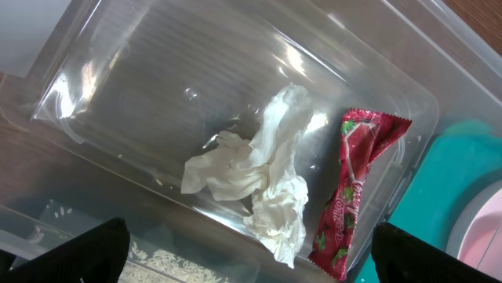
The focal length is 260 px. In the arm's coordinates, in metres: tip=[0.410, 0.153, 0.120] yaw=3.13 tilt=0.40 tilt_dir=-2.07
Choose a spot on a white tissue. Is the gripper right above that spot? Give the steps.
White tissue: at (246, 168)
Where the gripper would land: (226, 178)
Gap right in the image ≈ 0.012 m
Gap up in the image ≈ 0.009 m
Image right, in the arm's axes = (cos(yaw), sin(yaw)) = (cos(3.13), sin(3.13)) = (-1.000, 0.012)
Image up, in the arm's axes = (-sin(yaw), cos(yaw)) = (-0.012, -1.000)
Move = gap right × image right + gap up × image up = 0.012 × (-1.000, 0.012) + 0.009 × (-0.012, -1.000) = (-0.012, -0.009) m
Goal = tip + move = (0.410, 0.153) + (-0.012, -0.009) = (0.398, 0.144) m
Length of the move = √((-0.012)² + (-0.009)²) = 0.015 m
Lined up (within 0.02 m)? 0.015 < 0.02, so yes
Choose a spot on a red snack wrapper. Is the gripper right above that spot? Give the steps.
Red snack wrapper: at (372, 129)
Where the gripper would land: (226, 178)
Gap right in the image ≈ 0.126 m
Gap up in the image ≈ 0.032 m
Image right, in the arm's axes = (cos(yaw), sin(yaw)) = (cos(3.13), sin(3.13)) = (-1.000, 0.012)
Image up, in the arm's axes = (-sin(yaw), cos(yaw)) = (-0.012, -1.000)
Move = gap right × image right + gap up × image up = 0.126 × (-1.000, 0.012) + 0.032 × (-0.012, -1.000) = (-0.126, -0.030) m
Goal = tip + move = (0.410, 0.153) + (-0.126, -0.030) = (0.284, 0.123) m
Length of the move = √((-0.126)² + (-0.030)²) = 0.130 m
Lined up (within 0.02 m)? 0.130 ≥ 0.02, so no
